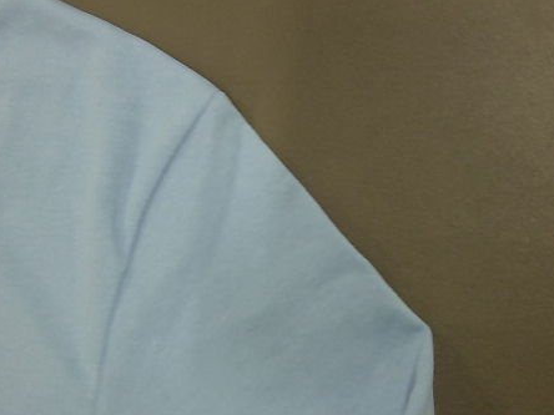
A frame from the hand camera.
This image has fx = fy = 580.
sensor-to-pixel (x=512, y=133) distance:
0.214 m
pixel (x=114, y=309) distance from lens:
0.231 m
real distance pixel (x=418, y=324) to pixel (x=157, y=278):
0.102 m
farther-by pixel (x=236, y=110) vs pixel (x=418, y=324):
0.044 m
estimated depth of pixel (x=131, y=223):
0.238 m
Distance (pixel (x=236, y=110), pixel (x=512, y=133)):
0.111 m
pixel (x=352, y=274) distance from lens:
0.215 m
